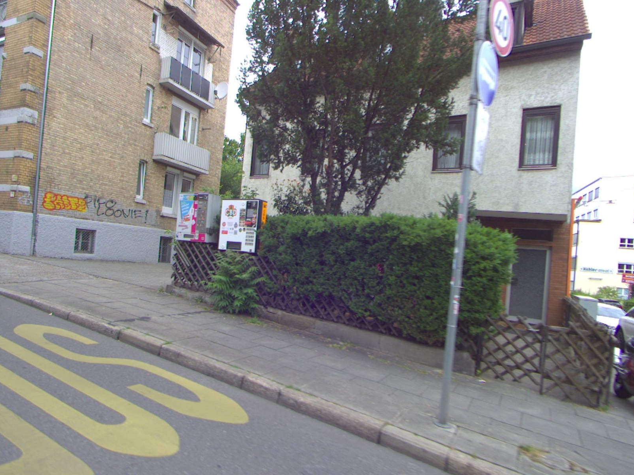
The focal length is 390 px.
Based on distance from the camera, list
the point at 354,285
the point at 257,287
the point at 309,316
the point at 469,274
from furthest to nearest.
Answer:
1. the point at 257,287
2. the point at 309,316
3. the point at 354,285
4. the point at 469,274

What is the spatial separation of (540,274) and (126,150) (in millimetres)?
15202

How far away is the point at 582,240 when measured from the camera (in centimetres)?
6010

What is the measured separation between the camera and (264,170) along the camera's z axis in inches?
586

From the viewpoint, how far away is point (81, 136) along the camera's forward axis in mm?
13947

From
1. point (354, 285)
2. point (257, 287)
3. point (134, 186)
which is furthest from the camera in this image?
point (134, 186)

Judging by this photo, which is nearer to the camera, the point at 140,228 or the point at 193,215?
the point at 193,215

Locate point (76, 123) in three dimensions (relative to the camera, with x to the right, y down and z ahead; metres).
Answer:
(-8.66, -3.94, 13.76)

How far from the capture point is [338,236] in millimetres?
6546

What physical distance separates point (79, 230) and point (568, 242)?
51.0 feet

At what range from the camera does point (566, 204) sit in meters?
10.1

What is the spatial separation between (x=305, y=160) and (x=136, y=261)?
33.5 ft

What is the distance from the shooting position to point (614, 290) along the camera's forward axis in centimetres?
5474

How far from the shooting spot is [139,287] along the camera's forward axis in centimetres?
898

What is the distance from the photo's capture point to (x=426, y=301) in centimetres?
583

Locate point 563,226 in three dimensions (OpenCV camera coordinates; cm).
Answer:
(611, -25, 1003)

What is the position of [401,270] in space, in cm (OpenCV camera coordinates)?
(128, 48, 598)

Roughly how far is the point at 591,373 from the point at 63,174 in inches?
610

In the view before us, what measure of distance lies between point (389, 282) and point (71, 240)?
1256 cm

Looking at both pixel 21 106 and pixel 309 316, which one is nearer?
pixel 309 316

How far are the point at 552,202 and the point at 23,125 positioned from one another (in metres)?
15.7

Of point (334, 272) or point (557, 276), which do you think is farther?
point (557, 276)

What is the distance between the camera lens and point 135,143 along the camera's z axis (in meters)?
16.1
